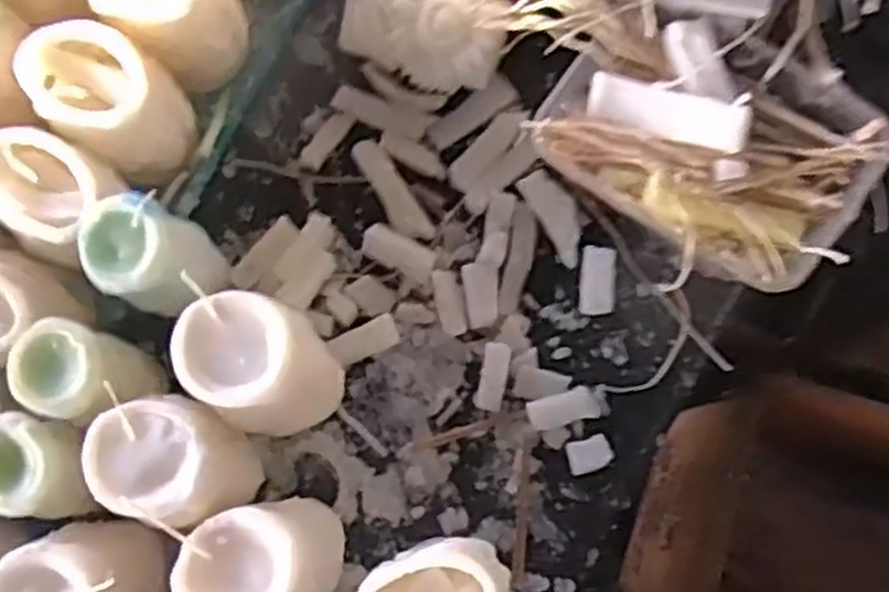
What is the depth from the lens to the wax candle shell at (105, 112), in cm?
52.2
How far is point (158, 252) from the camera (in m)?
0.47
